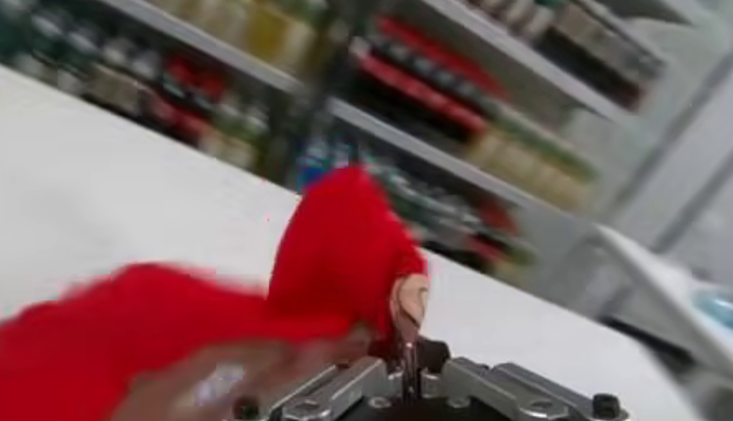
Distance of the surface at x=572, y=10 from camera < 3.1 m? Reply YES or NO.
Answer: YES
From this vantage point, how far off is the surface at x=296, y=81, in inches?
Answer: 52.7 in
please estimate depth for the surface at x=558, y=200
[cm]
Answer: 168.3 cm
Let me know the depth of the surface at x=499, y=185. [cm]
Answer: 158.0 cm
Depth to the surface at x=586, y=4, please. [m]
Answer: 1.424 m
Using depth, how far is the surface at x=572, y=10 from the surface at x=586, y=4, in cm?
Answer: 4.2 cm
